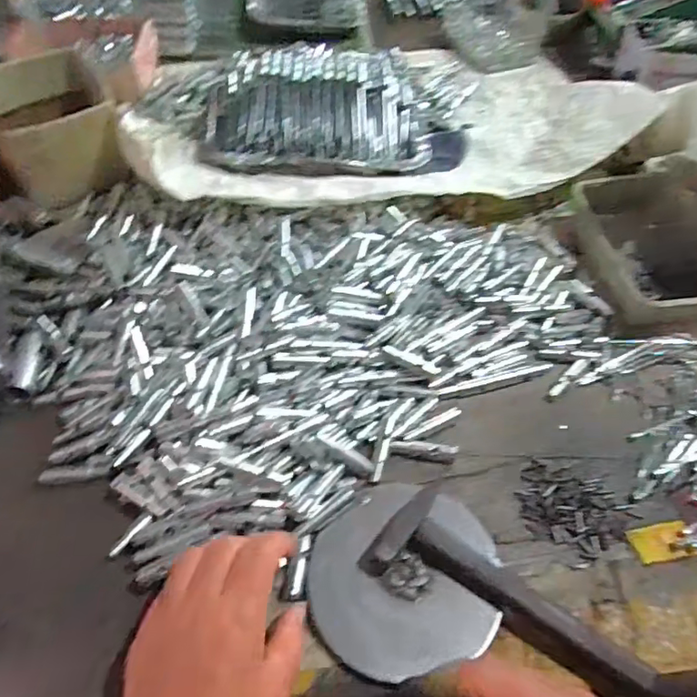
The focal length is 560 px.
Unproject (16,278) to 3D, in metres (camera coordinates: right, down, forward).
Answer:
(-0.336, -0.071, 0.563)

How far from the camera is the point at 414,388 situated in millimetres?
471

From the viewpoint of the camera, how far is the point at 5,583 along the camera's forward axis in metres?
0.381

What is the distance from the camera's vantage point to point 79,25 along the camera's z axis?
2.672 feet

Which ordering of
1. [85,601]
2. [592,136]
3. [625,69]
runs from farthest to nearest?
[625,69], [592,136], [85,601]

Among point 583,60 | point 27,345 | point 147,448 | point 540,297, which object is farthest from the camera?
point 583,60

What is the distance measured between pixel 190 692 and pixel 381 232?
414mm

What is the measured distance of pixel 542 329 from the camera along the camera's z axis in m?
0.514

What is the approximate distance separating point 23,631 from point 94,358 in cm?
21.8

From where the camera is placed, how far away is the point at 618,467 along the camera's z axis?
43.3 centimetres

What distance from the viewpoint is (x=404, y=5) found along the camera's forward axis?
3.274 feet

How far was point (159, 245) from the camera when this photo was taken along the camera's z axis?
0.552 meters

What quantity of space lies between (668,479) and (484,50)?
70.6cm

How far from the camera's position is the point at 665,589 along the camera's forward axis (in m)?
0.374

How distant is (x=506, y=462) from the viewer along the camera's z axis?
438 mm

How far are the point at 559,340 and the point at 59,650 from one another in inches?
17.79

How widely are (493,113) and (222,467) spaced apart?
2.016 ft

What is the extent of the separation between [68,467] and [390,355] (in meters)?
0.272

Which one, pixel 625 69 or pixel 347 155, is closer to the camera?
pixel 347 155

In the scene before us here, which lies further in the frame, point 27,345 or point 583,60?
point 583,60

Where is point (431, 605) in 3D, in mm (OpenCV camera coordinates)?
(54, 167, 361)

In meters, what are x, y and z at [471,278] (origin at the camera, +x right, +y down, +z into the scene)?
(0.118, -0.066, 0.530)

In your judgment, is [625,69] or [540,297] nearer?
[540,297]
